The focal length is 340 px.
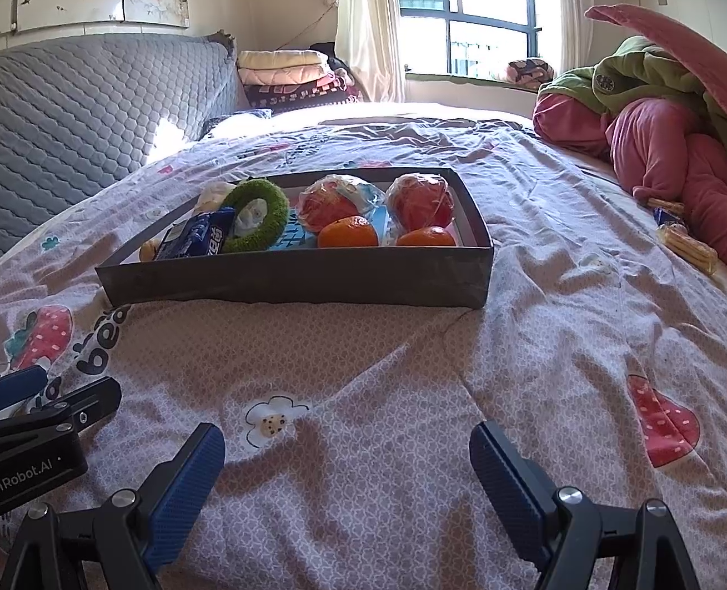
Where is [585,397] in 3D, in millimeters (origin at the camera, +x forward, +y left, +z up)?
(133, -107, -45)

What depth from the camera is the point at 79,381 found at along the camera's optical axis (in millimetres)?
161

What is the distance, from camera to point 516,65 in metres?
2.192

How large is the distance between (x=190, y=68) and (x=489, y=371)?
1.648 meters

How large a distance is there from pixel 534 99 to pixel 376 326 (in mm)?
3155

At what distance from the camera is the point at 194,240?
0.220 metres

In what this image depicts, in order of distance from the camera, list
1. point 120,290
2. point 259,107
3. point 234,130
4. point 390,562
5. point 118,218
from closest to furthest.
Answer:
point 390,562 < point 120,290 < point 118,218 < point 234,130 < point 259,107

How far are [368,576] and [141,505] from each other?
7.4cm

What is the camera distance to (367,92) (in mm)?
2305

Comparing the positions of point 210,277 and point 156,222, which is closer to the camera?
point 210,277

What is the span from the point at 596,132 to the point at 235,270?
0.931 m

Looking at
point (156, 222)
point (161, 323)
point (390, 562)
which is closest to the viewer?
point (390, 562)

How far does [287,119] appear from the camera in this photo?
3.500 ft

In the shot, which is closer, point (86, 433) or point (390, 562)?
point (390, 562)

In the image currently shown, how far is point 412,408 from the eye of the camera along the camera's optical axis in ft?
0.465

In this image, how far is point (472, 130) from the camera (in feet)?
2.583

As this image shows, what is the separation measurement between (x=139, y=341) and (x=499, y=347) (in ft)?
0.722

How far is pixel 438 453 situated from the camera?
121 millimetres

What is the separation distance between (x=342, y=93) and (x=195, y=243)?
1.924 meters

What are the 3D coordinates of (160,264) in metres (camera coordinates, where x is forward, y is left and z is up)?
(0.209, 0.141, 0.025)

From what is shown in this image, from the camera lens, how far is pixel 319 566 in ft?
0.279

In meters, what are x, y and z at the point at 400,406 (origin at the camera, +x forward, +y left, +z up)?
(0.143, -0.017, -0.048)

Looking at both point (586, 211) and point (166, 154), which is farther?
point (166, 154)
